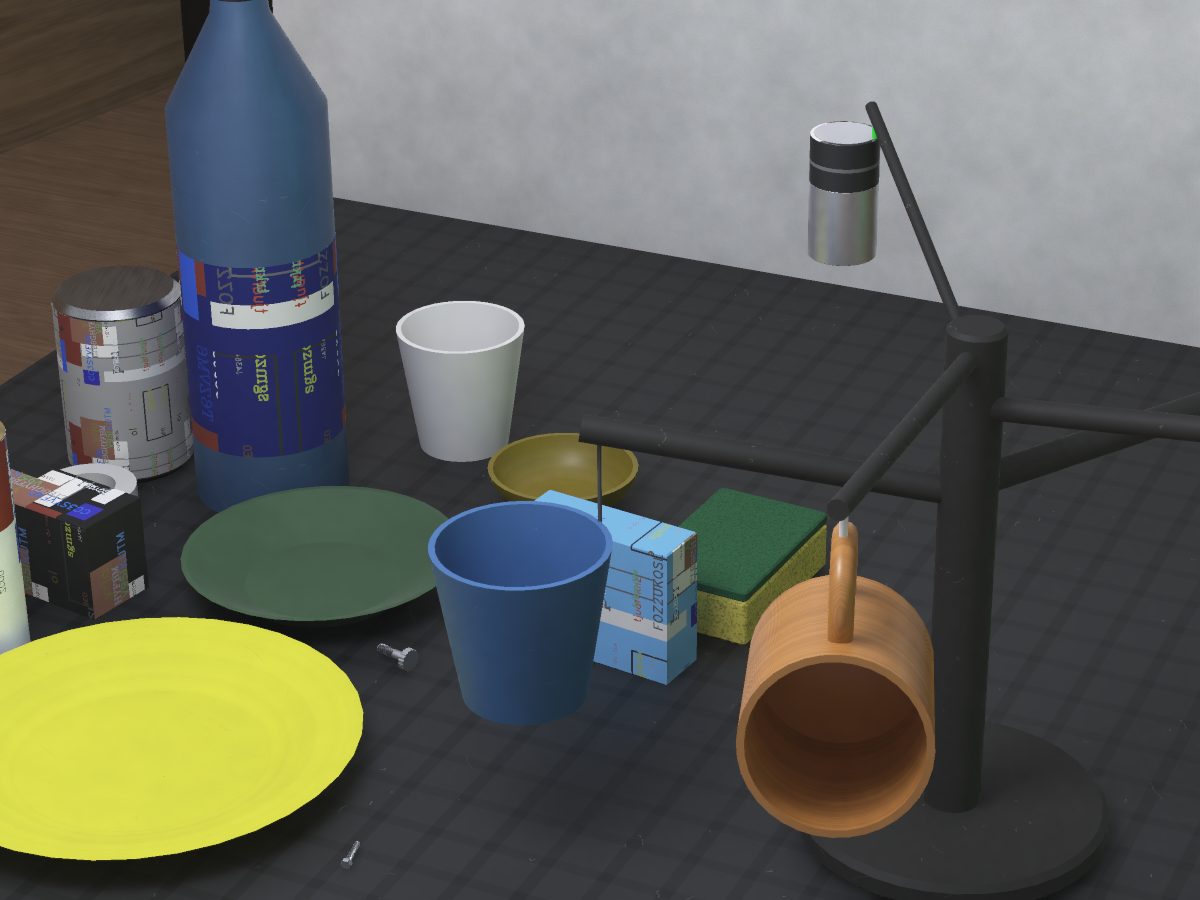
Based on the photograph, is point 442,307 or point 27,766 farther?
point 442,307

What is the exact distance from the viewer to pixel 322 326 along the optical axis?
1.552 m

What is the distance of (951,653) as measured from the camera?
125.5 cm

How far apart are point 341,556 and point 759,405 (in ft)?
1.011

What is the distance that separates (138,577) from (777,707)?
495 millimetres

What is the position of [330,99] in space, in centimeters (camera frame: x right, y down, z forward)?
(-19.2, -25.0, 199.3)

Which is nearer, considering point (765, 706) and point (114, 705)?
point (765, 706)

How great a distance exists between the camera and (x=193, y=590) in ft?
4.967

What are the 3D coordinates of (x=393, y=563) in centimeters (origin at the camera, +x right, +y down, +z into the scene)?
(-11.3, 6.2, 153.0)

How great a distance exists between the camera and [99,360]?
158.7 centimetres

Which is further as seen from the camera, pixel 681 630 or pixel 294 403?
pixel 294 403

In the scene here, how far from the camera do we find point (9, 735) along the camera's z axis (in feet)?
4.505

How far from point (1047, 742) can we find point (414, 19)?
811mm

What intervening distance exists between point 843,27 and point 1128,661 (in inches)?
21.04

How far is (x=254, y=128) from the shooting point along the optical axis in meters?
1.481

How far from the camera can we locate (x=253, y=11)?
1483 millimetres

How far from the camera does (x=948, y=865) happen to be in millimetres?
1255
